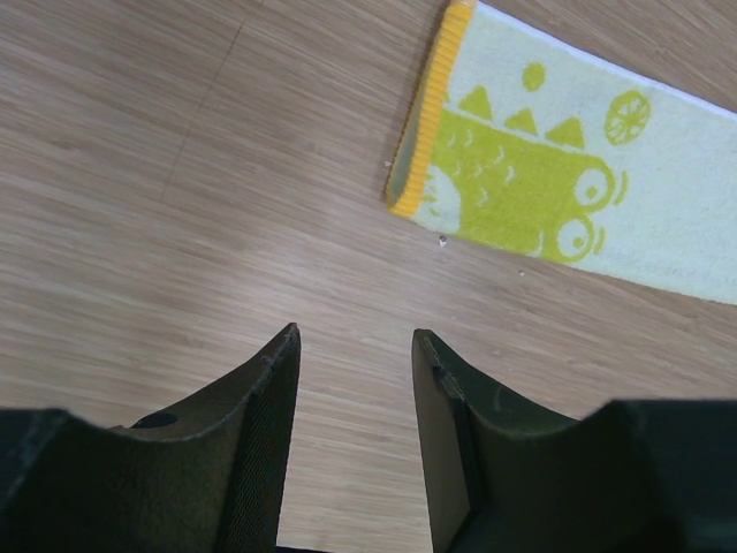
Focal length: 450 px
lateral offset of the towel at pixel (541, 150) from the gripper fingers?
right 11.4 centimeters
How far forward must the end effector still travel before its fingertips draw level with the towel at pixel (541, 150)?
around 16.3 centimeters
